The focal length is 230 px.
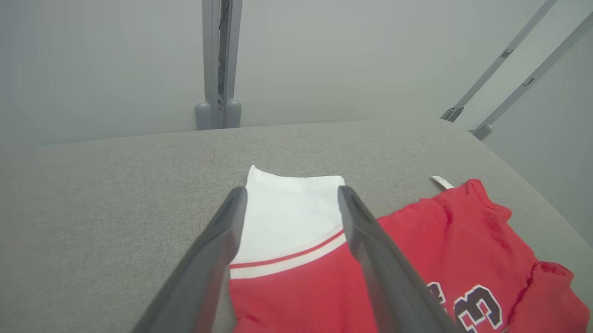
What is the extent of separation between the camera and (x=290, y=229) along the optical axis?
0.23 m

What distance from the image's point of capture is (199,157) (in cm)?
28.2

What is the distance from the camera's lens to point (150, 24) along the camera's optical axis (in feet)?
1.27

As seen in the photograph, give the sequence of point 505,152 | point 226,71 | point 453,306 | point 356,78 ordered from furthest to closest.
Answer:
point 505,152, point 356,78, point 226,71, point 453,306

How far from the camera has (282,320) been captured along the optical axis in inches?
6.85

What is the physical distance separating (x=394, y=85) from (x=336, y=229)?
67.3 cm

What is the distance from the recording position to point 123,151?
0.26 m

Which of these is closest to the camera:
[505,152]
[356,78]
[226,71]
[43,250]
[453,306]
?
[43,250]

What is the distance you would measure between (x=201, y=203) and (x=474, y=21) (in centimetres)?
89.8

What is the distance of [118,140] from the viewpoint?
0.28m

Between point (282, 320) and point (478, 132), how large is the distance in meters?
1.12

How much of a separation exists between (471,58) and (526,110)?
0.28 m

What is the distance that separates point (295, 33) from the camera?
1.655ft

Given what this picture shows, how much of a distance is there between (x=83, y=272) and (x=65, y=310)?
0.092ft

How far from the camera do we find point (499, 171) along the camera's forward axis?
0.46 meters

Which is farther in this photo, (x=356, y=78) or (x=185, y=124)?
(x=356, y=78)

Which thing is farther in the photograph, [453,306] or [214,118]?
[214,118]

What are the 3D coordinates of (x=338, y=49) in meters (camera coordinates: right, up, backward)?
(0.108, 0.321, -0.571)

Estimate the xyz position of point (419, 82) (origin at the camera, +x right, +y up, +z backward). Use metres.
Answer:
(0.424, 0.320, -0.769)

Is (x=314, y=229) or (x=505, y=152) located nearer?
(x=314, y=229)

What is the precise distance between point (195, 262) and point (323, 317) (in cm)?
15.5

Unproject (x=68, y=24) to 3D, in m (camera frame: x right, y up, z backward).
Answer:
(-0.363, 0.242, -0.337)

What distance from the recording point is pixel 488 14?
2.108 ft
